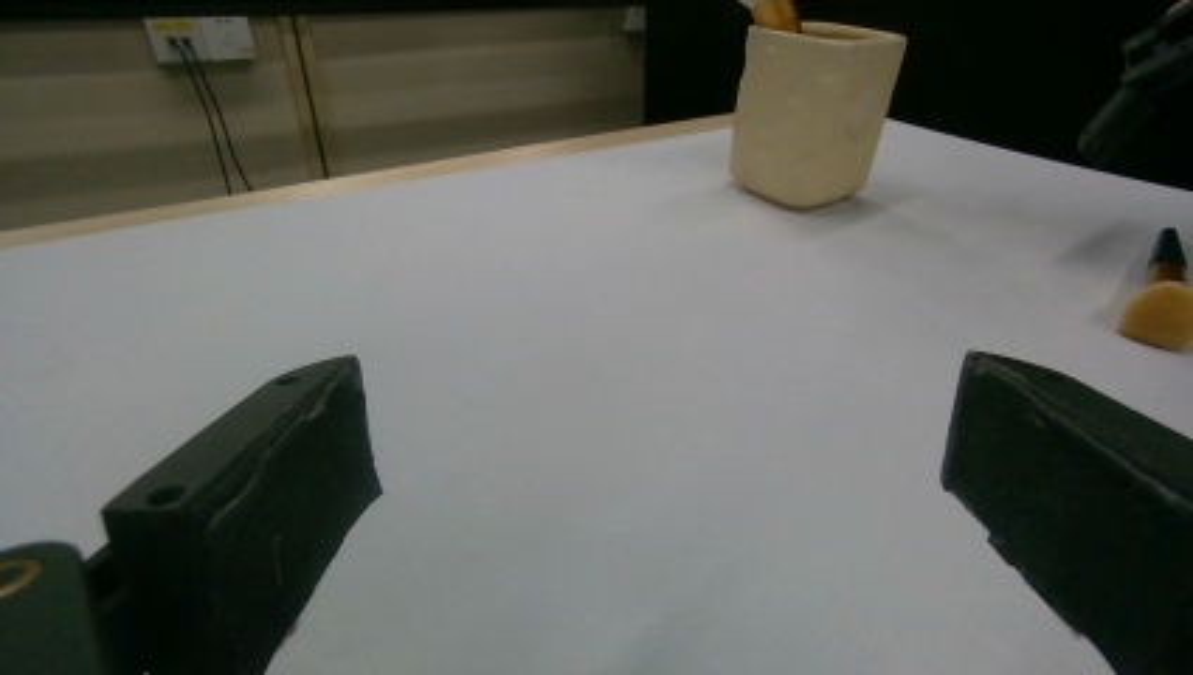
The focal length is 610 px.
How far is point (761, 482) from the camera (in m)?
0.21
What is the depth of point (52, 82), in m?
1.08
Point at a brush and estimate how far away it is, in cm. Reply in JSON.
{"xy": [1157, 316], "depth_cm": 29.3}
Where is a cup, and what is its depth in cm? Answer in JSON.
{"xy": [823, 71], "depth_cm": 36.9}
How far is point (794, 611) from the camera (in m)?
0.17
